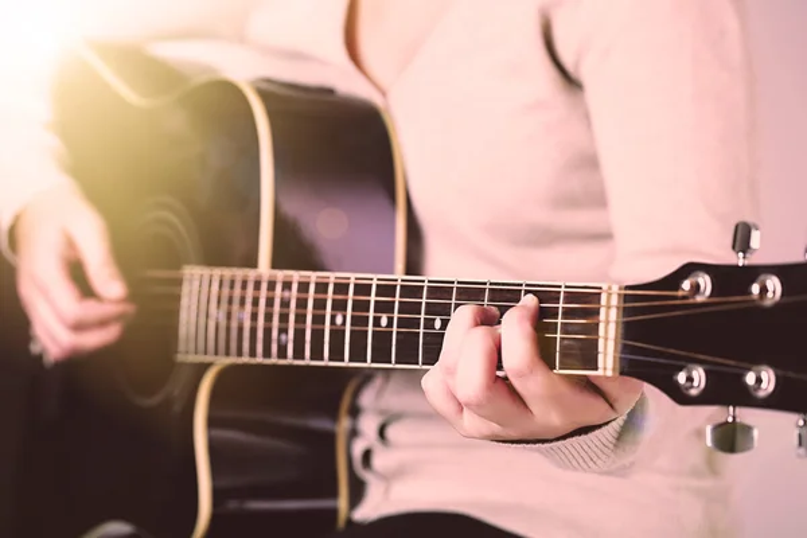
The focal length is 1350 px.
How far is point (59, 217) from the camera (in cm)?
105.9
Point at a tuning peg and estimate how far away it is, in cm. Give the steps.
Pixel: (731, 435)
Opposite edges: (706, 433), (756, 436)
Size in the image = √((756 − 706)² + (436 − 433)²) = 50 px
Real size ≈ 2.8 cm
Depth = focal length × real size / size in the image = 1350 × 2.8 / 50 = 75.6 cm
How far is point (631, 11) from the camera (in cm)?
83.9
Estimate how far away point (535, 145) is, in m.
0.881
